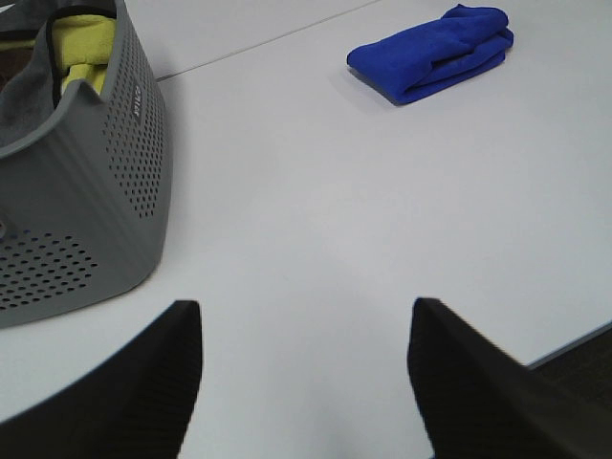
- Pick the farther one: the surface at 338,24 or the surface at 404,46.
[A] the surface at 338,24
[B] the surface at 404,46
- A
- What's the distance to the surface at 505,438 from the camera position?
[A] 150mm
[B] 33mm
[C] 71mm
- C
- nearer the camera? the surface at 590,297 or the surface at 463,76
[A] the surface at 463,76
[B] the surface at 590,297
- B
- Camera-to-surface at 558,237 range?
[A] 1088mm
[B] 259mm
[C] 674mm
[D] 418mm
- D
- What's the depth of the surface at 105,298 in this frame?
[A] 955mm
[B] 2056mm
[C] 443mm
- C
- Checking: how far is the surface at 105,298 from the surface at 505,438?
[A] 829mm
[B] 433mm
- B
